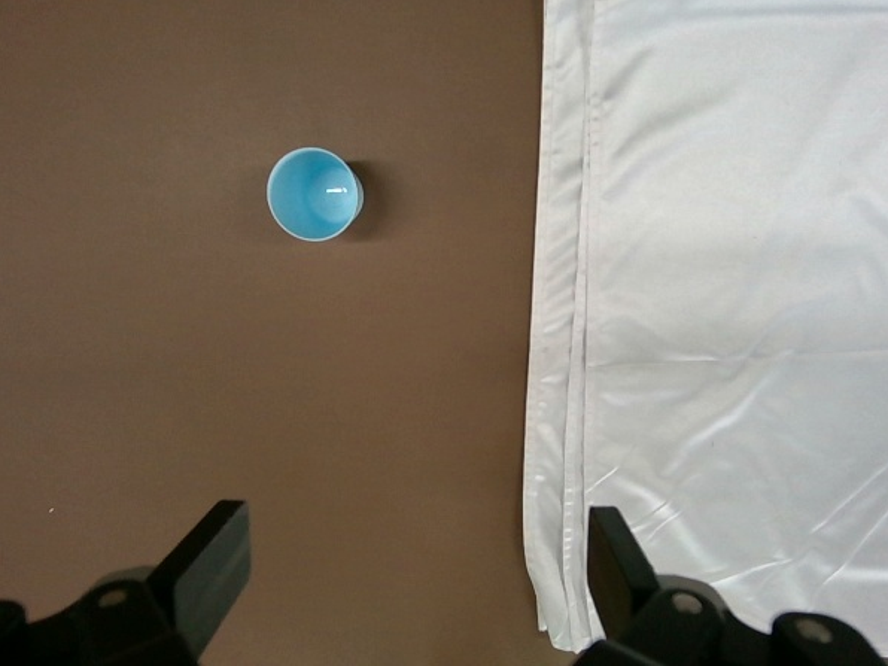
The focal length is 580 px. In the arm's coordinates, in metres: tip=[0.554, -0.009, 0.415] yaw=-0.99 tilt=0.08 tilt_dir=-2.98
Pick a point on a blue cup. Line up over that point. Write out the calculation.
Blue cup: at (313, 192)
Spot straight below the gripper: (459, 310)
Gap right in the image ≈ -0.137 m
Gap up in the image ≈ 0.117 m
Image right, in the arm's axes = (cos(yaw), sin(yaw)) = (cos(-0.99), sin(-0.99)) = (0.549, -0.836)
Image up, in the arm's axes = (-sin(yaw), cos(yaw)) = (0.836, 0.549)
Move = gap right × image right + gap up × image up = -0.137 × (0.549, -0.836) + 0.117 × (0.836, 0.549) = (0.023, 0.179) m
New position = tip + move = (0.554, -0.009) + (0.023, 0.179) = (0.577, 0.170) m
Distance to move = √(0.023² + 0.179²) = 0.180 m
Already lined up (within 0.02 m)? 0.180 ≥ 0.02, so no
